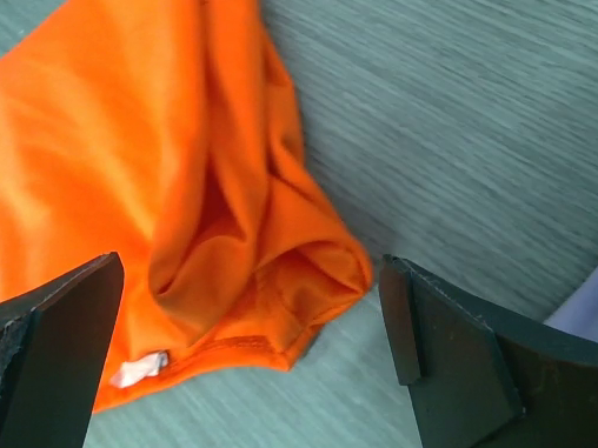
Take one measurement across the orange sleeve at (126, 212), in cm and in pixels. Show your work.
Actual size: about 19.3 cm
Endpoints: (46, 20), (193, 374)
Size in pixels = sqrt((193 - 46)^2 + (374 - 20)^2) = 383 px
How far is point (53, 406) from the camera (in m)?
0.102
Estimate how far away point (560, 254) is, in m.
0.153
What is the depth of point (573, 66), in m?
0.154
